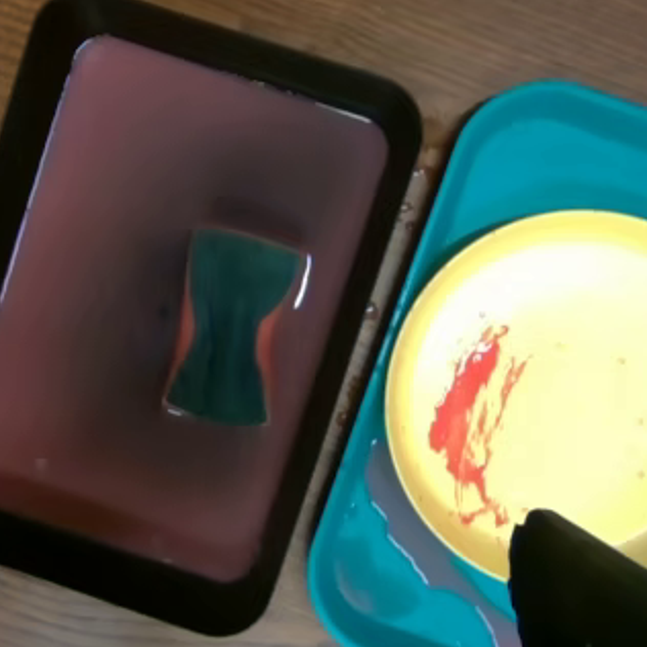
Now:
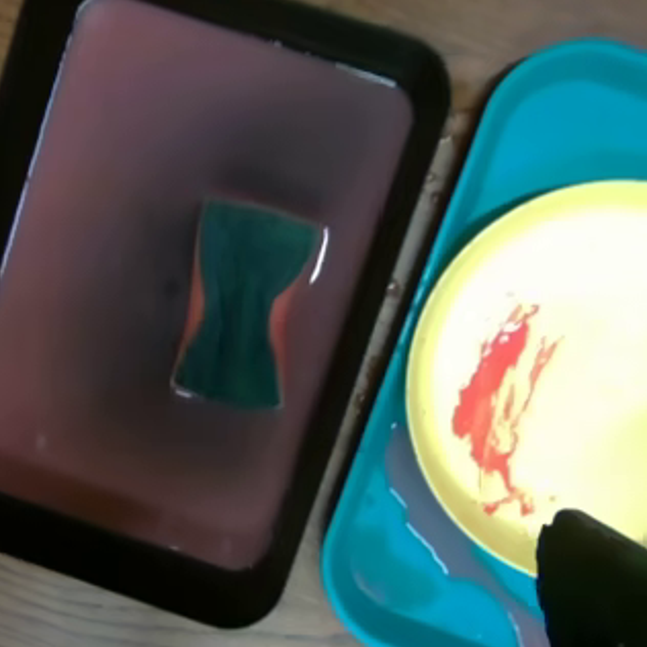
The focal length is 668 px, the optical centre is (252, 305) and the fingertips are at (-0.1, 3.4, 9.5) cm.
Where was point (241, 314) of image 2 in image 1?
[230, 336]
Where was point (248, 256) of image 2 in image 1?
[236, 282]
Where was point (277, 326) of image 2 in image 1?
[263, 348]
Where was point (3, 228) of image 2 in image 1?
[4, 256]
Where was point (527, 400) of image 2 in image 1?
[499, 416]
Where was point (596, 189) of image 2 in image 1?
[560, 218]
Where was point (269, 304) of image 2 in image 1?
[255, 326]
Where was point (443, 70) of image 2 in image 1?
[414, 108]
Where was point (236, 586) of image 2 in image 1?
[226, 597]
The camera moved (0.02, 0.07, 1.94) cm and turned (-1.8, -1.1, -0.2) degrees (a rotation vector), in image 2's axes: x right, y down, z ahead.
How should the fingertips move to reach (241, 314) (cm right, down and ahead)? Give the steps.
Match in image 1: (230, 336)
Lens distortion: small
Corrected for the turn = (230, 336) rotated by (1.8, 1.1, 0.2) degrees = (243, 315)
Disparity in x = 243 - 241 = 2 px, too small to triangulate
Depth by eye ≈ 29.9 cm
Right of the camera = (x - centre x) × depth / focal length = (241 - 252) × 29.9 / 668 = -0.5 cm
Down from the camera = (y - centre y) × depth / focal length = (314 - 305) × 29.9 / 668 = 0.4 cm
From the fingertips = (right, down, depth) - fingertips = (-0.5, 0.4, 29.9) - (-0.1, 3.4, 9.5) = (-0.4, -3.0, 20.4) cm
Is that point where the fingertips would close? no
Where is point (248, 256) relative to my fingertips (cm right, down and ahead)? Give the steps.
Match in image 1: (236, 282)
Lens distortion: small
Corrected for the turn = (236, 282) rotated by (1.8, 1.1, 0.2) degrees = (249, 261)
Disparity in y = 261 - 256 = 5 px, too small to triangulate
Depth by eye ≈ 29.6 cm
Right of the camera = (x - centre x) × depth / focal length = (248 - 252) × 29.6 / 668 = -0.2 cm
Down from the camera = (y - centre y) × depth / focal length = (256 - 305) × 29.6 / 668 = -2.2 cm
From the fingertips = (right, down, depth) - fingertips = (-0.2, -2.2, 29.6) - (-0.1, 3.4, 9.5) = (-0.1, -5.6, 20.1) cm
Is that point where the fingertips would close? no
